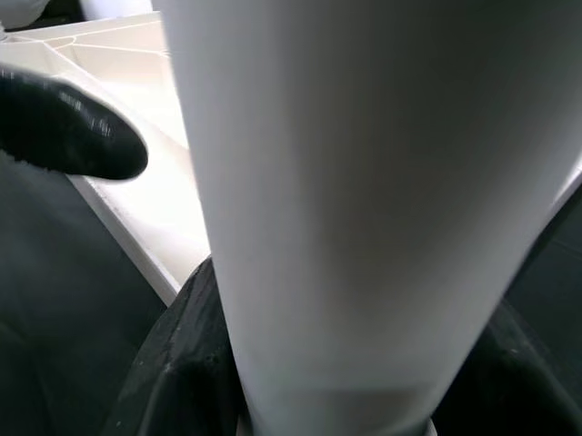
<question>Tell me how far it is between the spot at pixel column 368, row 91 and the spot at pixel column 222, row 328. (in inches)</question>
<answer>About 1.7 in, straight-line.</answer>
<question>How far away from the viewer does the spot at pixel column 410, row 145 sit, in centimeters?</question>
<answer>Looks like 4.4 cm.</answer>
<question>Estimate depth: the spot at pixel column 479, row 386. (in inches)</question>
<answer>Roughly 2.4 in from the viewpoint.</answer>
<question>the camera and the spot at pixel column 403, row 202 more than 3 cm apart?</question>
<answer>Yep</answer>
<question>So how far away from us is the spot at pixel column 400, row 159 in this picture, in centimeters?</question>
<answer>4.5 cm or so.</answer>
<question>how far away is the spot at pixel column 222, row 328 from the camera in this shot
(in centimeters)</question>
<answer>The spot at pixel column 222, row 328 sits about 6.2 cm away.</answer>
